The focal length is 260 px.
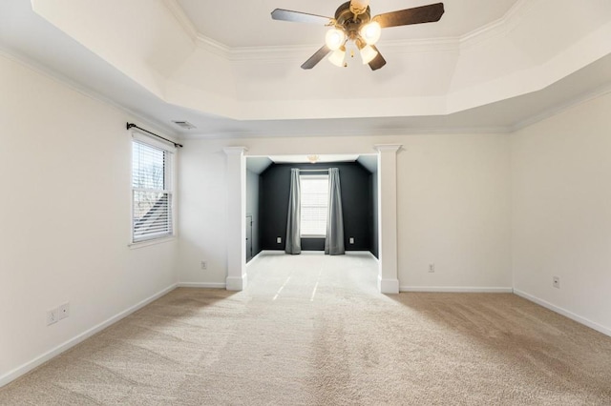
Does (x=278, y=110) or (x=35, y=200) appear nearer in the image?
(x=35, y=200)

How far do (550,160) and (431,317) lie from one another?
2285 millimetres

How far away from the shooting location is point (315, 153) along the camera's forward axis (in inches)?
148

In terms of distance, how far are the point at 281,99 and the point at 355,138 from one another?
120cm

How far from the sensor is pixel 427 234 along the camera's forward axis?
3.62m

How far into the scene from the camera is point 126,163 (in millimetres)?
2883

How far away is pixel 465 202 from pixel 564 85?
1.64 meters

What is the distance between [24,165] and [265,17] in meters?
2.26

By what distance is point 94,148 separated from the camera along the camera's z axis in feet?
8.14

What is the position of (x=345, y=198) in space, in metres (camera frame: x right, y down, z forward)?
(1.00, -0.11, 6.48)

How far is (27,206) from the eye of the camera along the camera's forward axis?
1.92 metres

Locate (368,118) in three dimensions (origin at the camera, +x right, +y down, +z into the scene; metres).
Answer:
(0.79, -1.05, 3.19)

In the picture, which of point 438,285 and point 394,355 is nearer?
point 394,355

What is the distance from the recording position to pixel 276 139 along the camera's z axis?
12.4ft

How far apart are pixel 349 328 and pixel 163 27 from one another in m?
3.27

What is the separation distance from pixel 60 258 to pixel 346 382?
2.49 m

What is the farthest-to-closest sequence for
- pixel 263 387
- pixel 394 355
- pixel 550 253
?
pixel 550 253 > pixel 394 355 > pixel 263 387

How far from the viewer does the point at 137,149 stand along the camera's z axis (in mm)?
3139

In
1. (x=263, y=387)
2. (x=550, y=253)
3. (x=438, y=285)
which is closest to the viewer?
(x=263, y=387)

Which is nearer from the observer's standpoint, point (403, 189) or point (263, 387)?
point (263, 387)

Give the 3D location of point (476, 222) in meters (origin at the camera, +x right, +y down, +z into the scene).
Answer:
(2.39, 0.27, 3.57)

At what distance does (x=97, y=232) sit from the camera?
8.24ft

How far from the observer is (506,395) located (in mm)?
1644
